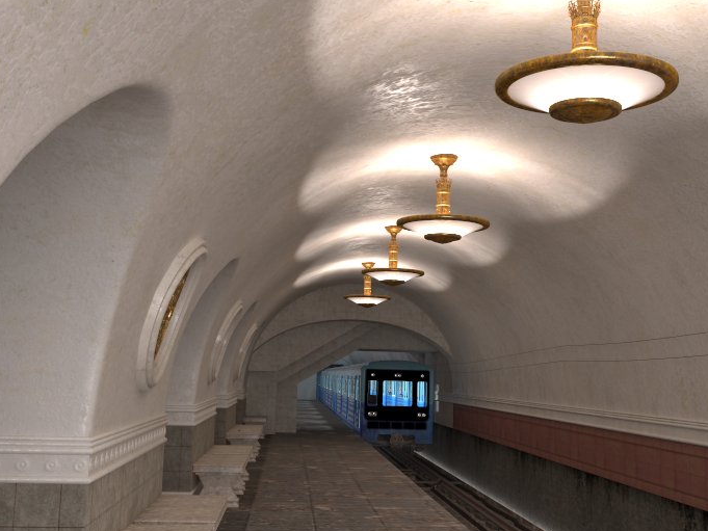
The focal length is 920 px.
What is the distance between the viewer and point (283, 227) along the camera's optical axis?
1098 cm

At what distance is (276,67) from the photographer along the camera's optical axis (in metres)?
5.22

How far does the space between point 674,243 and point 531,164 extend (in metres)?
1.67

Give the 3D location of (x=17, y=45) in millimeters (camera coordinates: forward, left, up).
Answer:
(2610, 948, 621)

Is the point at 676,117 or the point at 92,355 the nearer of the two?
the point at 92,355

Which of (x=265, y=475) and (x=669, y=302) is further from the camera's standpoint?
(x=265, y=475)

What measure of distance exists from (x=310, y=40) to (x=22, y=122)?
8.35ft

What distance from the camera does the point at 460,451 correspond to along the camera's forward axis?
79.7ft

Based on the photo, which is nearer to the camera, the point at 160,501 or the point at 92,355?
the point at 92,355

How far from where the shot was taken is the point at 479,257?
15.2 m

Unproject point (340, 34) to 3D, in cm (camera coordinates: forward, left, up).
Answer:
(542, 8, 136)

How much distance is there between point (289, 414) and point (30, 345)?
2113 cm

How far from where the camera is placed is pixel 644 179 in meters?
8.57

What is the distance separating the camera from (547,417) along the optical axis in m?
15.8

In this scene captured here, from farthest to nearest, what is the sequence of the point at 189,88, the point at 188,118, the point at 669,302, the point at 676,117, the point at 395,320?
the point at 395,320 > the point at 669,302 > the point at 676,117 > the point at 188,118 > the point at 189,88

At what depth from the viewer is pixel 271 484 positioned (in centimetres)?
1372

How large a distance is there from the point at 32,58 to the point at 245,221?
594 centimetres

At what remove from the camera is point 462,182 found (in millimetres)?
11189

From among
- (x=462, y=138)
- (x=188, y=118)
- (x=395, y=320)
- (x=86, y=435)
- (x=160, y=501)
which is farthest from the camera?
(x=395, y=320)

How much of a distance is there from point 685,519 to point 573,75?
737 cm

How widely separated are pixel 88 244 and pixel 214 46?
5.19ft

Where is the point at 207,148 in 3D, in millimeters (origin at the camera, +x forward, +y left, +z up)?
(5478, 868, 697)

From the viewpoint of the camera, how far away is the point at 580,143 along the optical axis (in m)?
8.60
